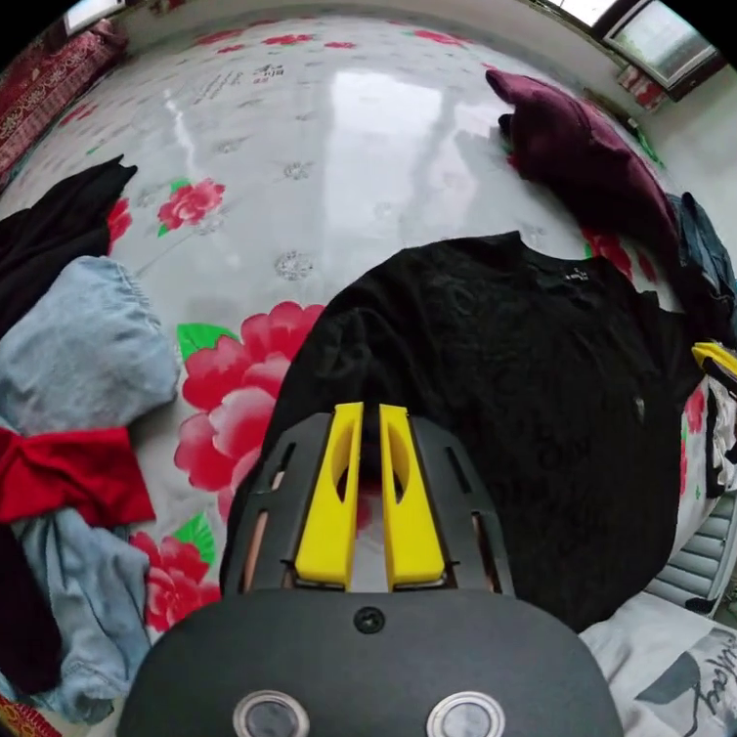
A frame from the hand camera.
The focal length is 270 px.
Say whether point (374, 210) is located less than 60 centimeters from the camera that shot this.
Yes.
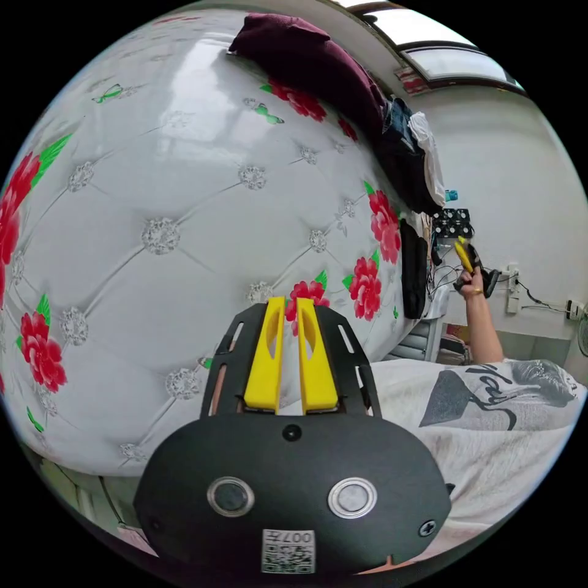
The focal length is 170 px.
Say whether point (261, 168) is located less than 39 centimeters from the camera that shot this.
Yes.
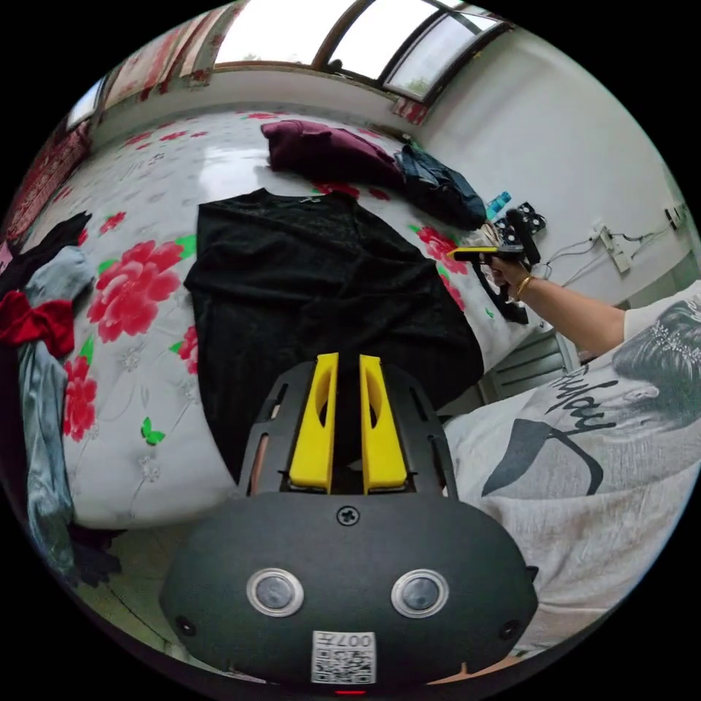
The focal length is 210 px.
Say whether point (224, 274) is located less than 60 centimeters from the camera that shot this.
Yes.
